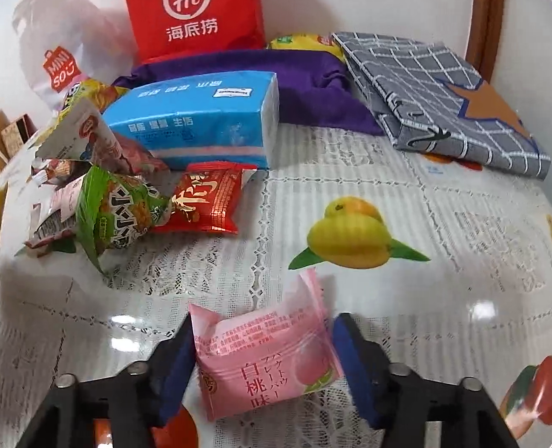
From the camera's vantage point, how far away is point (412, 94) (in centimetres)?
24.0

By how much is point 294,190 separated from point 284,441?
15.4cm

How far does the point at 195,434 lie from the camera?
0.281 feet

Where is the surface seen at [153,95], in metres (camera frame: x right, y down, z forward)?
(-0.100, -0.111, 0.185)

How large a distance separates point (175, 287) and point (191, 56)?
423 millimetres

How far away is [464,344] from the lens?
105 mm

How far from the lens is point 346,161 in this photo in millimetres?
207

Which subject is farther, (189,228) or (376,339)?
(189,228)

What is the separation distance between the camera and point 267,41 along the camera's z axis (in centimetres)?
44.4

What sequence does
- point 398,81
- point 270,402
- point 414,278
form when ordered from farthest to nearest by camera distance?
point 398,81, point 414,278, point 270,402

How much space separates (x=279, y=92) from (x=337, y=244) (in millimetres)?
163

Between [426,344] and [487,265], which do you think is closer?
[426,344]

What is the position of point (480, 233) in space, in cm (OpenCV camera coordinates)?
(15.6, 0.2, 15.5)

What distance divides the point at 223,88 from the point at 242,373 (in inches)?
7.20

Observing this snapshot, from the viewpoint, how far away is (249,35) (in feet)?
1.149

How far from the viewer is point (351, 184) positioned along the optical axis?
0.188 m

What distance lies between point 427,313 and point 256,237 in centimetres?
10.8

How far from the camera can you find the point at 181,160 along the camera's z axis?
19.7 cm

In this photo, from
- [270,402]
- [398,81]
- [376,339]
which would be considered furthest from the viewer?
[398,81]

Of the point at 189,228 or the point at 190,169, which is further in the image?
the point at 190,169

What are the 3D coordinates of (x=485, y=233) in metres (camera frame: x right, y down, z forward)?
(0.162, 0.002, 0.155)

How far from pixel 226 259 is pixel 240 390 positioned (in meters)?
0.074

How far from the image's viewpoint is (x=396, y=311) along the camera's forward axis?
0.397 ft
